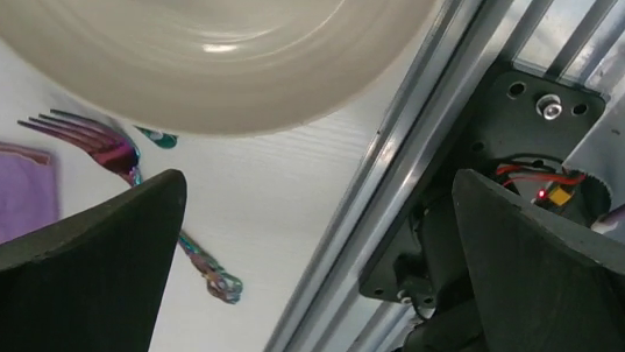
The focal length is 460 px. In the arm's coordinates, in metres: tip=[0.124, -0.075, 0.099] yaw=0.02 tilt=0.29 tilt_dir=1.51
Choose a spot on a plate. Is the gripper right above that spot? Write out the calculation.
Plate: pixel (190, 5)
Going straight down, the gripper lands at: (315, 56)
Error right in the image ≈ -0.057 m
Error up in the image ≈ 0.025 m
Image right, in the arm's axes = (cos(yaw), sin(yaw)) = (cos(0.02), sin(0.02)) = (1.000, 0.020)
Image up, in the arm's axes = (-sin(yaw), cos(yaw)) = (-0.020, 1.000)
Move = error right × image right + error up × image up = -0.057 × (1.000, 0.020) + 0.025 × (-0.020, 1.000) = (-0.058, 0.024) m
Goal = tip + move = (0.124, -0.075) + (-0.058, 0.024) = (0.066, -0.051) m
Length of the move = √((-0.058)² + 0.024²) = 0.063 m
Lined up (within 0.02 m)? 0.063 ≥ 0.02, so no
